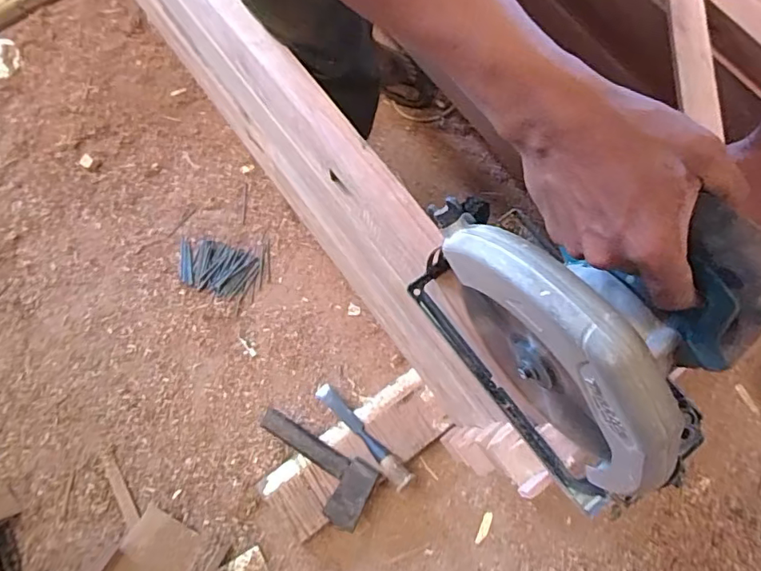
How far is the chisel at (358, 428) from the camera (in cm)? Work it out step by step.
Edges: (321, 386), (407, 485)
True size ~ 24.8 cm
Apparent size = sqrt((407 - 321)**2 + (485 - 386)**2) = 131 px
Focal length ~ 520 px
Distance from the camera = focal length * true size / apparent size = 520 * 24.8 / 131 = 98.4 cm
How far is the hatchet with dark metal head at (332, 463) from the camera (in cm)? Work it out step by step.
Edges: (261, 422), (374, 488)
True size ~ 24.1 cm
Apparent size = sqrt((374 - 261)**2 + (488 - 422)**2) = 131 px
Distance from the camera = focal length * true size / apparent size = 520 * 24.1 / 131 = 95.7 cm
